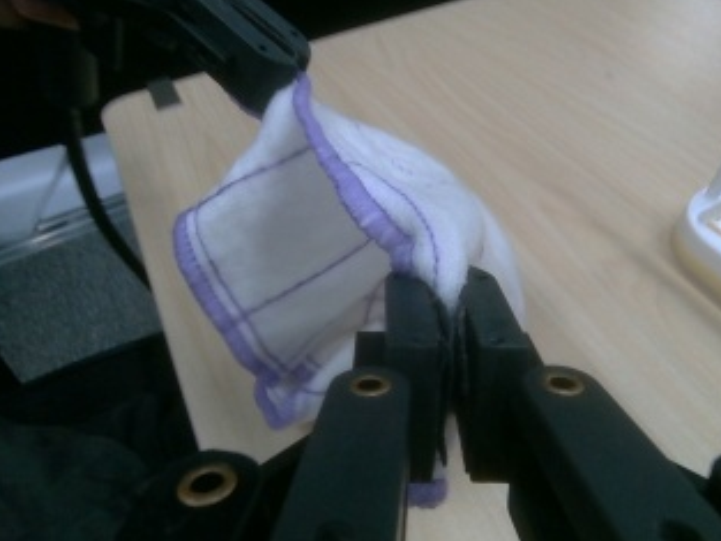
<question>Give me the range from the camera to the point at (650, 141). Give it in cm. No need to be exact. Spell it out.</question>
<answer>thirty-five centimetres</answer>
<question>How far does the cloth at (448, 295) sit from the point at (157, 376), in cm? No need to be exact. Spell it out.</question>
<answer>thirty-nine centimetres</answer>
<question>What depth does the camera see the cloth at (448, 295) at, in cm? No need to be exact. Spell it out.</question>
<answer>nine centimetres</answer>
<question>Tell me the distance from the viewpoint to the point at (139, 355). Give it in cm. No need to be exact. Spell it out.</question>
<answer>forty-four centimetres</answer>
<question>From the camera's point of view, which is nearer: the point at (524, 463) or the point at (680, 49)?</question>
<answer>the point at (524, 463)</answer>
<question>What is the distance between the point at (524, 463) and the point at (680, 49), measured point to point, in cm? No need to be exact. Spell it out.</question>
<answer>fifty centimetres</answer>
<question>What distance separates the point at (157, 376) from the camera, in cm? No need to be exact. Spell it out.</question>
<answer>forty-three centimetres</answer>
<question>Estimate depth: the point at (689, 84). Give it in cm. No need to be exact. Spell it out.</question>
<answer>thirty-nine centimetres</answer>
